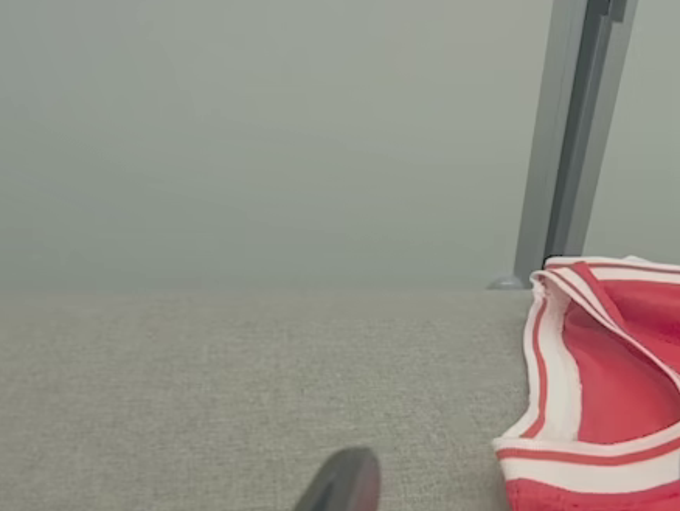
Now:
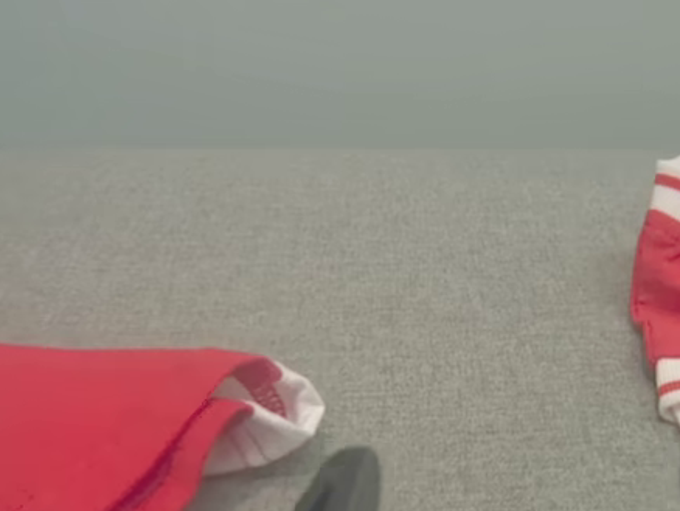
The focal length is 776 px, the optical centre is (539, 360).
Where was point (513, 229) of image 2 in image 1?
[171, 394]
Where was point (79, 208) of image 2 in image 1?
out of view
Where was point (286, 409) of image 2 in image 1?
out of view
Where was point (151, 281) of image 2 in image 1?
out of view
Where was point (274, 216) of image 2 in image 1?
out of view
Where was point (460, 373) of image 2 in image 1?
out of view
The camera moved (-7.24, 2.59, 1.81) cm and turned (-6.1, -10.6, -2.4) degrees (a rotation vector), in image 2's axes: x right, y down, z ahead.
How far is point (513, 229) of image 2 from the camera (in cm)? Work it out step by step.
Match in image 1: (171, 394)
Lens distortion: small
With the camera's turn undone = (171, 394) rotated by (6.1, 10.6, 2.4) degrees = (335, 300)
Disparity in x = 335 - 513 = -178 px
Pixels from centre = 335 - 539 = -204 px
Depth = (focal length * move right - pixels from centre * move ahead) / disparity = (776 * (-7.24) - (-204) * 1.81) / (-178) = (-5618.24 - (-369.24)) / (-178) = -5249 / (-178) = 29.5 cm
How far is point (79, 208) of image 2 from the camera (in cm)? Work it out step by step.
Match in image 1: out of view, so can't triangulate
Depth ~ 29.2 cm
